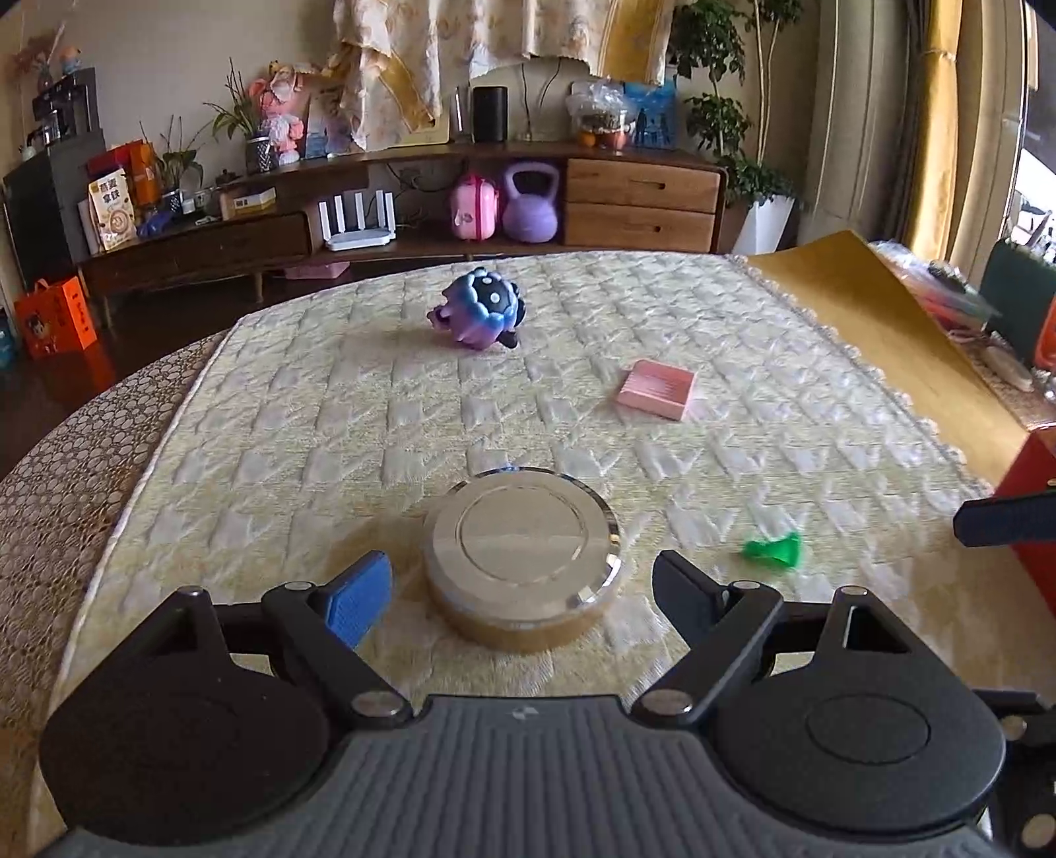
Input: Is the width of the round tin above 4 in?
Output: no
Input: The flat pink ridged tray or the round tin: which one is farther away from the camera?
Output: the flat pink ridged tray
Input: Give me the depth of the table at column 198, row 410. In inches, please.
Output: about 11.0 in
